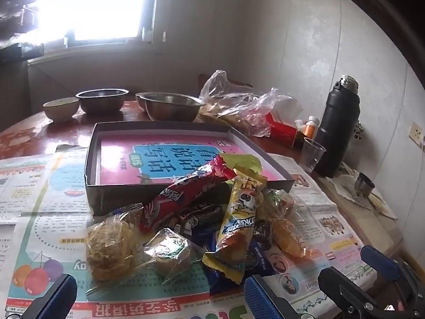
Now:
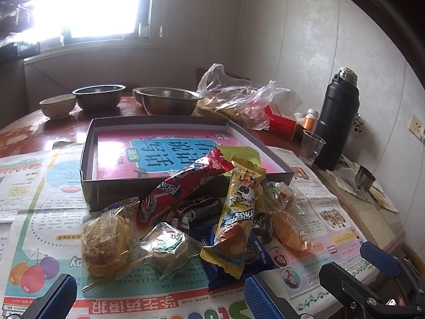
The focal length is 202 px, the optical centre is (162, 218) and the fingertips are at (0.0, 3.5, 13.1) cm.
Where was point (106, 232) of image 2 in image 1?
[111, 237]
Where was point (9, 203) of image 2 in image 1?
[13, 205]
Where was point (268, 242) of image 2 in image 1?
[268, 249]
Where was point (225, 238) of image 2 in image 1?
[226, 244]
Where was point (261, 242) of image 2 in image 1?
[261, 249]
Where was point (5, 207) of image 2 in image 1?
[8, 209]
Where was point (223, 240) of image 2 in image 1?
[225, 246]
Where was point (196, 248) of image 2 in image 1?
[198, 254]
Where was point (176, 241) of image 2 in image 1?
[179, 247]
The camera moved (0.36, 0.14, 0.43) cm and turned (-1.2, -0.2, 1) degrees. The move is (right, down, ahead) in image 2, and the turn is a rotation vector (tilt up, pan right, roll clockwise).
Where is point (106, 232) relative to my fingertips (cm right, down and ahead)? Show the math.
In image 1: (111, 237)
Lens distortion: small
Corrected for the turn = (111, 237) rotated by (1.2, 0.2, -1) degrees = (112, 234)
Disparity in x = 112 - 106 = 6 px, too small to triangulate
Depth by eye ≈ 15.8 cm
Right of the camera = (x - centre x) * depth / focal length = (106 - 162) * 15.8 / 202 = -4.4 cm
Down from the camera = (y - centre y) * depth / focal length = (232 - 218) * 15.8 / 202 = 1.1 cm
Offset = (right, down, depth) - fingertips = (-4.4, 1.1, 15.8) - (0.0, 3.5, 13.1) = (-4.4, -2.4, 2.7) cm
Would closing now pinch that exact spot? no
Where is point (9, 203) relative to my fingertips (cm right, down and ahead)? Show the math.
In image 1: (13, 205)
Lens distortion: too large to triangulate
Depth by eye ≈ 21.8 cm
Right of the camera ≈ -20.9 cm
Down from the camera ≈ -2.0 cm
Offset = (right, down, depth) - fingertips = (-20.9, -2.0, 21.8) - (0.0, 3.5, 13.1) = (-20.9, -5.5, 8.7) cm
Would closing now pinch that exact spot? no
